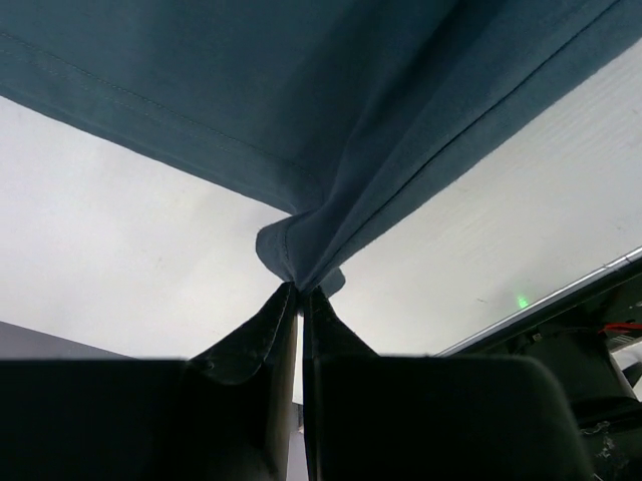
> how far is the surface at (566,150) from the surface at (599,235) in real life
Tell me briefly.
Straight line: 0.076 m.
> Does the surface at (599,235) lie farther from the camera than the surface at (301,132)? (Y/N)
Y
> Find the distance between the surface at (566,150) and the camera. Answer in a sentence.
The surface at (566,150) sits about 0.189 m away.
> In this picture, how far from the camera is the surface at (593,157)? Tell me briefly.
0.192 m from the camera.
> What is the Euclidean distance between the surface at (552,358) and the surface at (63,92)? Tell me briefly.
0.330 m or so.
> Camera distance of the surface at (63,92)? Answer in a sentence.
That's 0.163 m.
